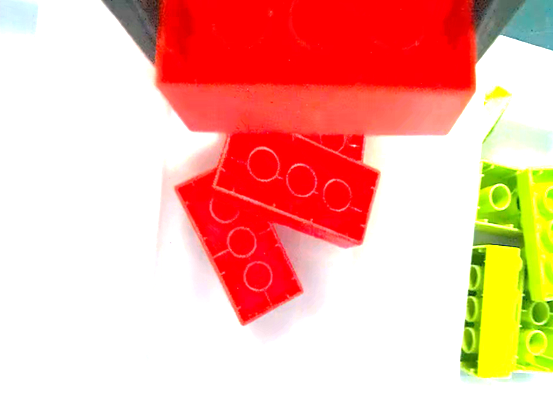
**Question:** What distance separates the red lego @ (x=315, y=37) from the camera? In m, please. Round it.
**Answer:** 0.08 m

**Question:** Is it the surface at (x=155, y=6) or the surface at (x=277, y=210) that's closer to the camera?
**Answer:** the surface at (x=155, y=6)

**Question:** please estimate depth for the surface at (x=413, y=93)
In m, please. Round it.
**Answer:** 0.08 m

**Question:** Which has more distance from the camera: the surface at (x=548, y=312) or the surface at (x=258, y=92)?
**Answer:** the surface at (x=548, y=312)

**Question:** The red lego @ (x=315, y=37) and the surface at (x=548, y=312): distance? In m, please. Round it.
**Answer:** 0.20 m

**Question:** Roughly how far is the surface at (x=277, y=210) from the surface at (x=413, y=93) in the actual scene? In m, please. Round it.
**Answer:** 0.09 m

